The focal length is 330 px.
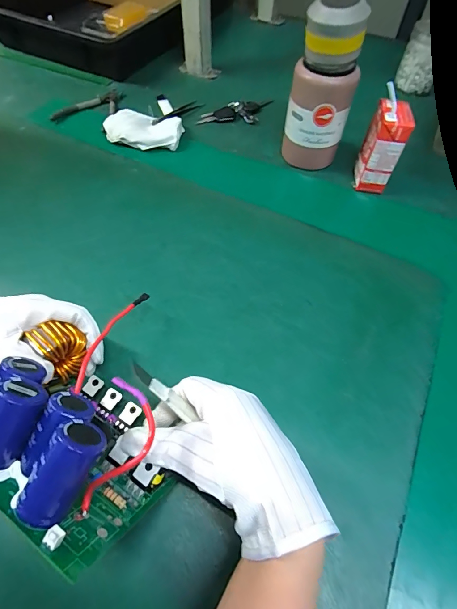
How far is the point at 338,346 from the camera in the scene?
1.226 ft

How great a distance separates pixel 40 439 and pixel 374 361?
32.0cm

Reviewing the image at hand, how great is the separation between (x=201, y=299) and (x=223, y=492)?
233 millimetres

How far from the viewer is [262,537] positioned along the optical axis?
196 millimetres

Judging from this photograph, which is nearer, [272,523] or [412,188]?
[272,523]

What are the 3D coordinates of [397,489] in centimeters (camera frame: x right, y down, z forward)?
(15.0, 16.4, 29.7)

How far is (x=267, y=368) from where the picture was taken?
0.35 meters

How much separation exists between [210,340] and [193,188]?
0.853ft

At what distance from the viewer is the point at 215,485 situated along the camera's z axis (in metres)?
0.21

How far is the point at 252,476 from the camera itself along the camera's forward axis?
0.20 m

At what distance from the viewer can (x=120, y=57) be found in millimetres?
724

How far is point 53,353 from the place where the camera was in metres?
0.29

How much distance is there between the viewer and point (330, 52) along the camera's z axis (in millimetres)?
426

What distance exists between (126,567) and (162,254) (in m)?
0.33

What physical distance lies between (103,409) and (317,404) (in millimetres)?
208

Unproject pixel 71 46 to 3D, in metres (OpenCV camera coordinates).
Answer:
(-0.319, -0.524, 0.679)

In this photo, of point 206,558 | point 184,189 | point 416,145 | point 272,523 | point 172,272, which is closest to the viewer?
point 272,523

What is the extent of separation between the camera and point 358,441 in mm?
316

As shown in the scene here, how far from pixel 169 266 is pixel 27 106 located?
0.48 meters

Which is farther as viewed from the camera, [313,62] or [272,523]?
[313,62]

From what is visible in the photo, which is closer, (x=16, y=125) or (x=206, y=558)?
(x=206, y=558)

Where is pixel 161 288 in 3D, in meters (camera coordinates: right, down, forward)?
(-0.082, -0.020, 0.412)

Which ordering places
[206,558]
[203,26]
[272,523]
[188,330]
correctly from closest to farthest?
[272,523] → [206,558] → [188,330] → [203,26]
